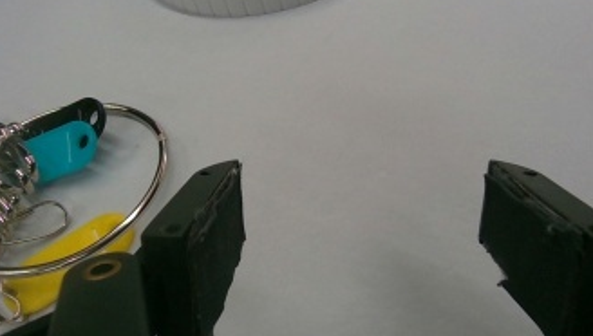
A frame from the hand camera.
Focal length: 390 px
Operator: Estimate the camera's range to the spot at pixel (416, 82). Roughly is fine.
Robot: 18 centimetres
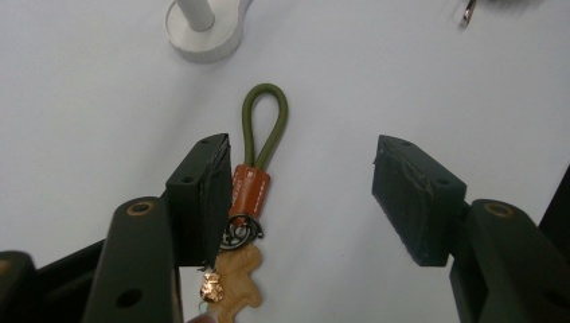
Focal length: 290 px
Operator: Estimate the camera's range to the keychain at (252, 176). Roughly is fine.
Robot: 20 centimetres
